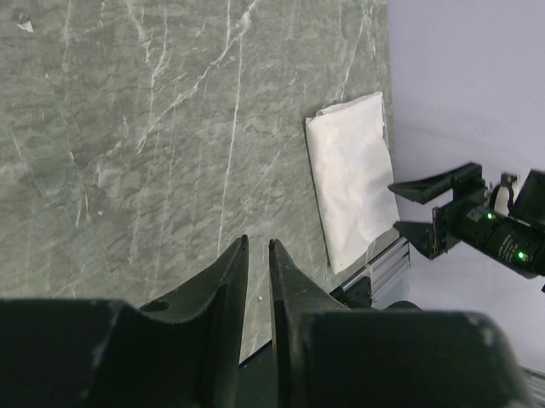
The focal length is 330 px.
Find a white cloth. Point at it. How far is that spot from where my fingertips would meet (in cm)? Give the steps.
Where the fingertips would meet: at (258, 245), depth ≈ 14.9 cm
White cloth: at (351, 163), depth ≈ 54.6 cm
Ahead = object depth - fingertip depth = 54.6 - 14.9 = 39.7 cm
Right of the fingertips ≈ 13.7 cm
Down from the fingertips ≈ -8.7 cm
Distance = √(ahead² + right² + down²) = √(39.7² + 13.7² + (-8.7)²) = 42.9 cm
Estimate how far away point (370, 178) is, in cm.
58.5
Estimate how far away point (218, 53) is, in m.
0.381
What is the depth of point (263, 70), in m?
0.430
